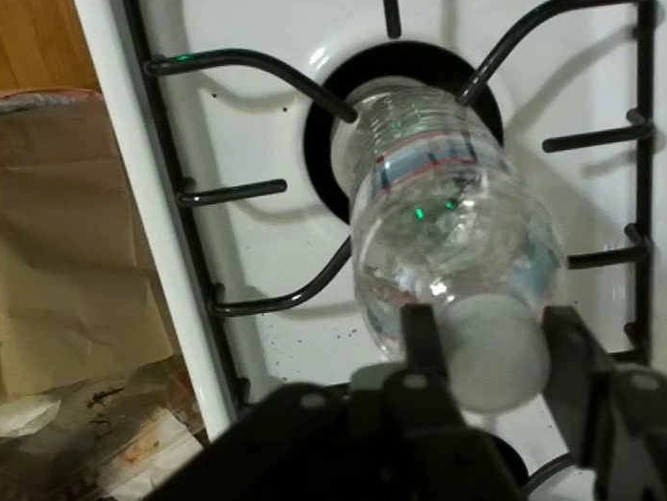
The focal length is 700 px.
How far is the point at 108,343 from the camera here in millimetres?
497

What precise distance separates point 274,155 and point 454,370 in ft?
0.724

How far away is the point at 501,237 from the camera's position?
0.185 meters

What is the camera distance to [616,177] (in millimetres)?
350

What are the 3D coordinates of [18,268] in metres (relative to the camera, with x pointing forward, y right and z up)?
(0.528, -0.233, -0.014)

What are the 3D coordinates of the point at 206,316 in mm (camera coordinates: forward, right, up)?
(374, -68, -35)

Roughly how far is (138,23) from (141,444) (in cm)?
42.4

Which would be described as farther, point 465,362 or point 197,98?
point 197,98

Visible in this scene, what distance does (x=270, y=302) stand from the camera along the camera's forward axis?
359 mm

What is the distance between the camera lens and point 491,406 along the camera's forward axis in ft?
0.528

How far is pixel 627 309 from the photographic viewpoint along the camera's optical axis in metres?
0.375

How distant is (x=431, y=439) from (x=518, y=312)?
2.74 inches

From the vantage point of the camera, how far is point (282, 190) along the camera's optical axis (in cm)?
35.1

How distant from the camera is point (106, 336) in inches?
19.71

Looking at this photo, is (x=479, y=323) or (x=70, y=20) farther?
(x=70, y=20)

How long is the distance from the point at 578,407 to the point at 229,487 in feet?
0.248

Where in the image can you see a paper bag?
(1, 250)

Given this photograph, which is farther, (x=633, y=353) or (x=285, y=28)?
(x=633, y=353)
